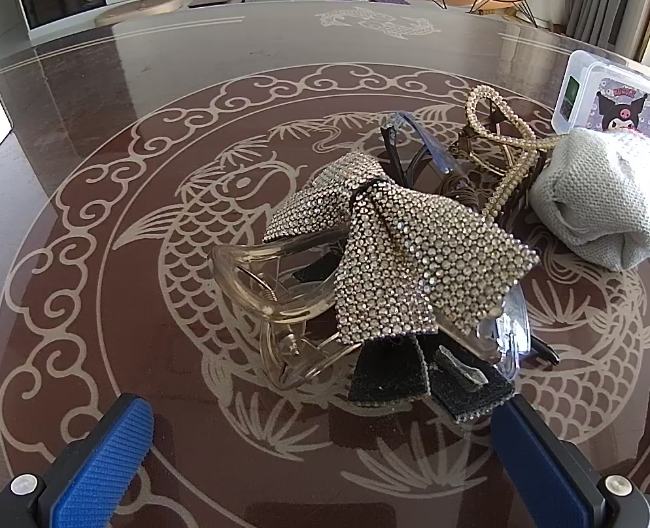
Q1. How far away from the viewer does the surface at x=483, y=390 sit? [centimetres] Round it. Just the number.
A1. 10

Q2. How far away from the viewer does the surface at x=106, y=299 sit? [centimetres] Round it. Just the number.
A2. 14

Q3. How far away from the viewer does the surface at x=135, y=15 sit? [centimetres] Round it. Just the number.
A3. 192

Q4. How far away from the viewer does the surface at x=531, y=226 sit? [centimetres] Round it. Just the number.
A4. 16

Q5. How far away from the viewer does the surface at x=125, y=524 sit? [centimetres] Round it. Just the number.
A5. 9

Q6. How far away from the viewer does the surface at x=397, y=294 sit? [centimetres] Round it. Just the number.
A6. 8

